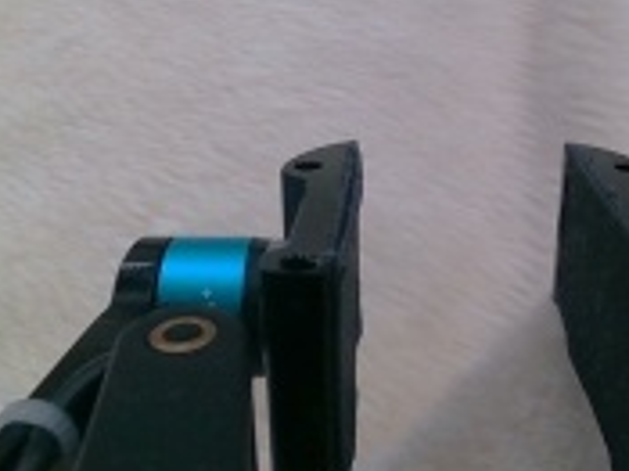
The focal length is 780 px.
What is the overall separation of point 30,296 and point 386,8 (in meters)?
0.116

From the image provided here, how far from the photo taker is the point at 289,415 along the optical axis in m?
0.079

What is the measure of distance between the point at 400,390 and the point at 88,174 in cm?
8.9

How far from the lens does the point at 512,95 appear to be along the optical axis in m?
0.195

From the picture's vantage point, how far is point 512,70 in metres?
0.199

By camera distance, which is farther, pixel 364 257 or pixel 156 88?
pixel 156 88

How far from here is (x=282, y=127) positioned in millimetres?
193

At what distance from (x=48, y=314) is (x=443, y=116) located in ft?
0.334

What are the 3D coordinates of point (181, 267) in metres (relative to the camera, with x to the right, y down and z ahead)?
(-0.014, 0.003, 0.085)

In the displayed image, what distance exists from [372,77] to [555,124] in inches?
1.90

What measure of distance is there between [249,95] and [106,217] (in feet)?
0.153

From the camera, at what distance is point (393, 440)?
14.9 centimetres

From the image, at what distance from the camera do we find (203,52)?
8.10 inches

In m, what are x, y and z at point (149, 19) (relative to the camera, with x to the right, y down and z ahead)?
(-0.044, -0.059, 0.212)

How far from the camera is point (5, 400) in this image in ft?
0.535

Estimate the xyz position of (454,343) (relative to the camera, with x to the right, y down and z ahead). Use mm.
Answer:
(30, 22, 164)

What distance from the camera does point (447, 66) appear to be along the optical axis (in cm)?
20.1

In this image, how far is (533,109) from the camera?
0.192 metres

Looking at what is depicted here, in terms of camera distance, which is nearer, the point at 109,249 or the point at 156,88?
the point at 109,249

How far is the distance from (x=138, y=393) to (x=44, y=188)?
13.2 cm

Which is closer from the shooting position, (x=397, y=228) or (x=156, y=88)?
(x=397, y=228)
